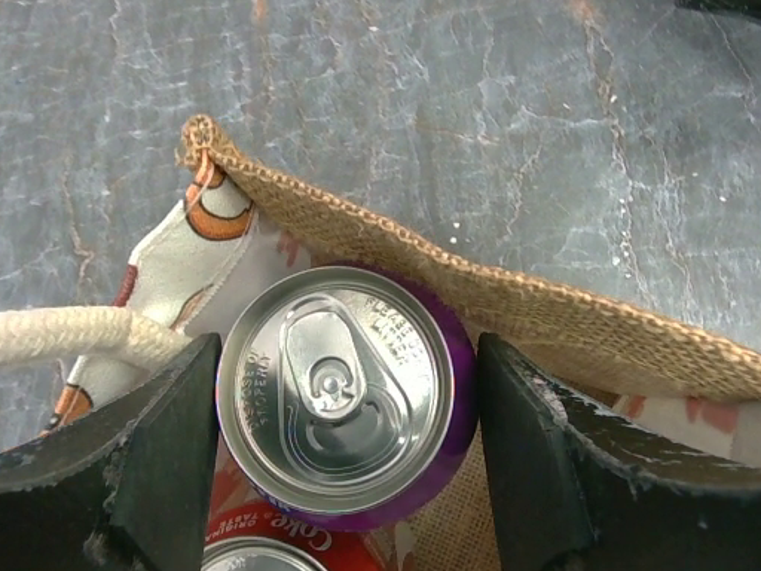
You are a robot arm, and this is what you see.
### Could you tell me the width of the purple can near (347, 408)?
6 cm

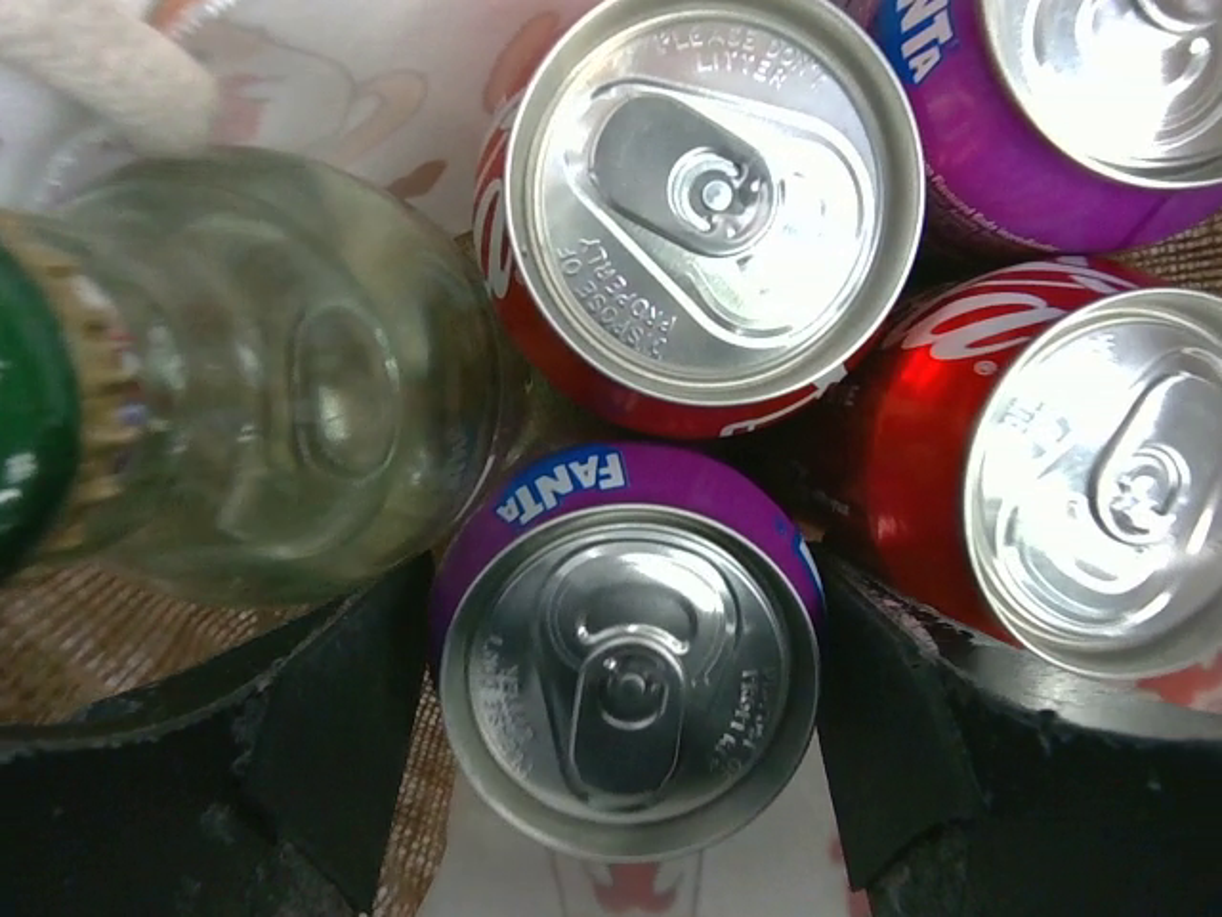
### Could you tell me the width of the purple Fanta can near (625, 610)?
5 cm

